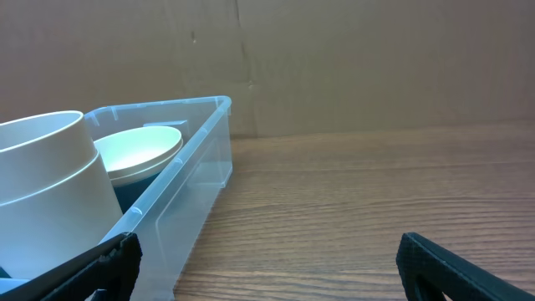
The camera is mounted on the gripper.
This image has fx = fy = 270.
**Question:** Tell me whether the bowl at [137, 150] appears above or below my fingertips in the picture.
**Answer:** Above

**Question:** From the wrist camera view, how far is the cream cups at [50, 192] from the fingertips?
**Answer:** About 0.157 m

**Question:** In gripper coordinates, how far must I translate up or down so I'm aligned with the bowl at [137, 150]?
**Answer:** 0.124 m down

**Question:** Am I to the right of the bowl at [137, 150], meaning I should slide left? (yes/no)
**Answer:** Yes

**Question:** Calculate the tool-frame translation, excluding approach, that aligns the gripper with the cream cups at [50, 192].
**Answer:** 0.137 m to the left, then 0.025 m down

